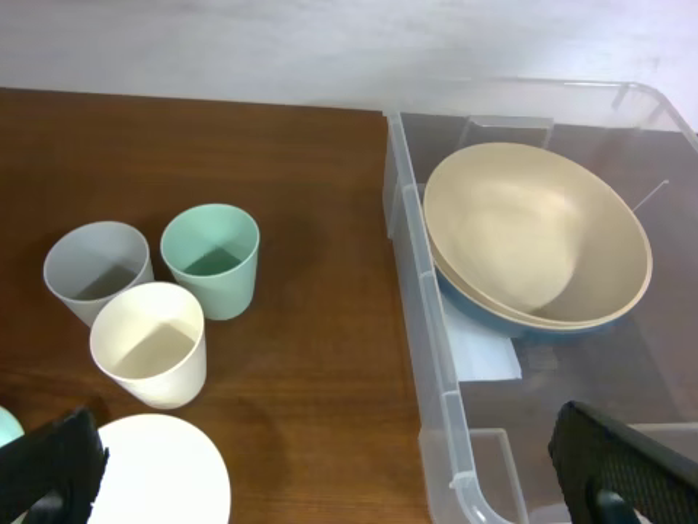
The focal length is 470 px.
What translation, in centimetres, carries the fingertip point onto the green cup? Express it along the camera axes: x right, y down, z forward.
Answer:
(-10.8, -5.2, 32.5)
